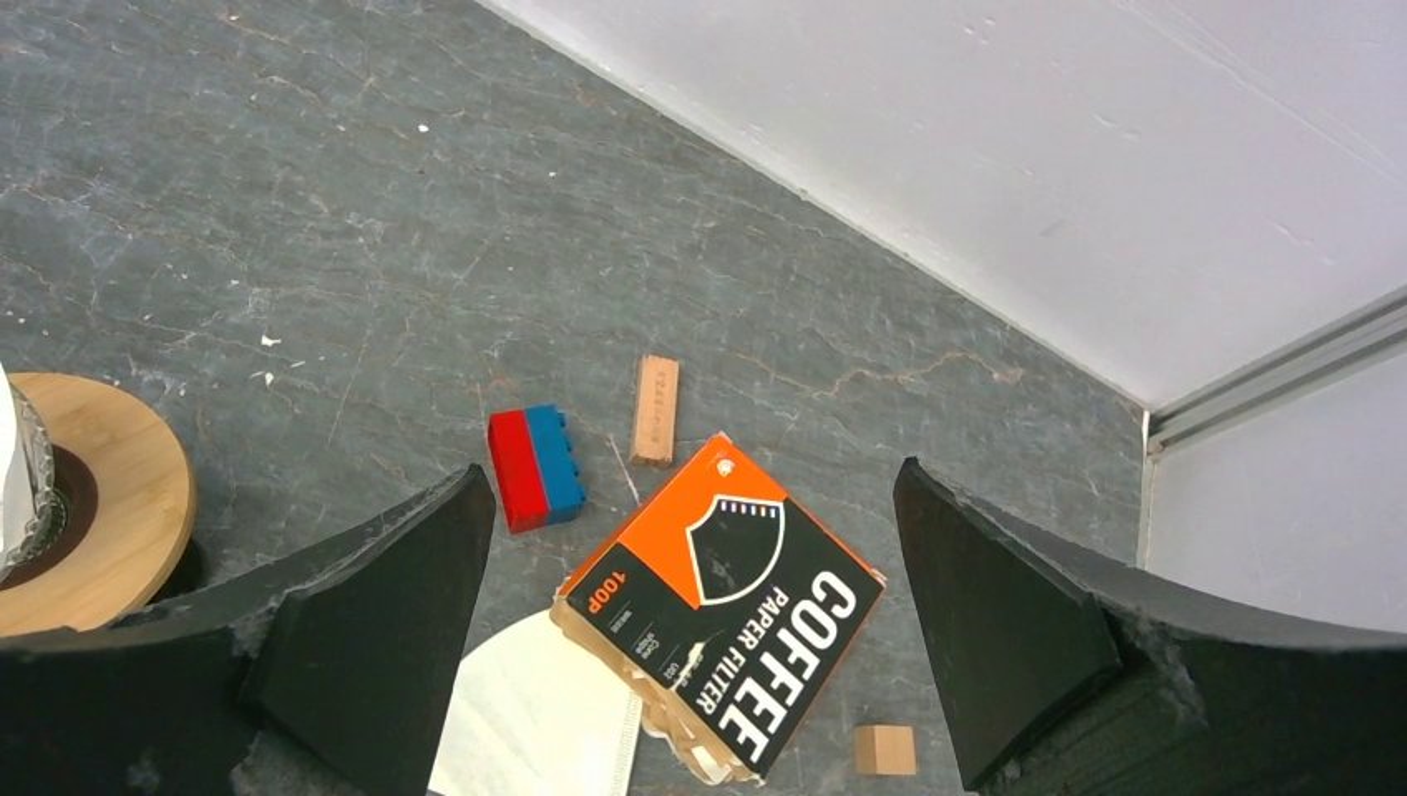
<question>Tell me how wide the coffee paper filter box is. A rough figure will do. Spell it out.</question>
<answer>One hundred thirty-three millimetres</answer>
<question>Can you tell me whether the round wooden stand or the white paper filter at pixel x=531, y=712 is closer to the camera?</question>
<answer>The round wooden stand</answer>
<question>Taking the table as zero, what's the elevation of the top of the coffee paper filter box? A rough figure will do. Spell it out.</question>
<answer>Fifty-nine millimetres</answer>
